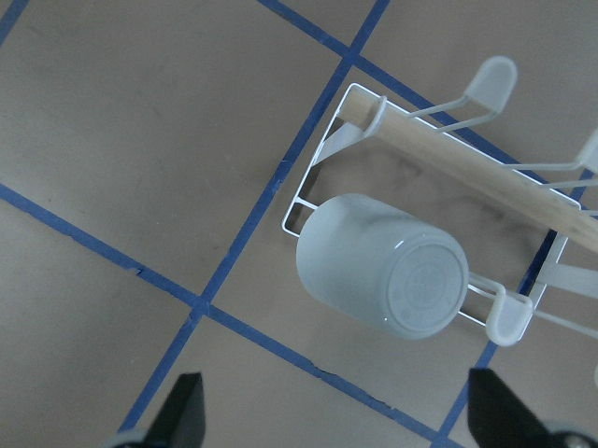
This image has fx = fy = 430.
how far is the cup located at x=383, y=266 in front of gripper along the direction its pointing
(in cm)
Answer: 4.8cm.
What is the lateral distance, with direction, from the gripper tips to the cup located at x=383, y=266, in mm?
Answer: Right: 27mm.
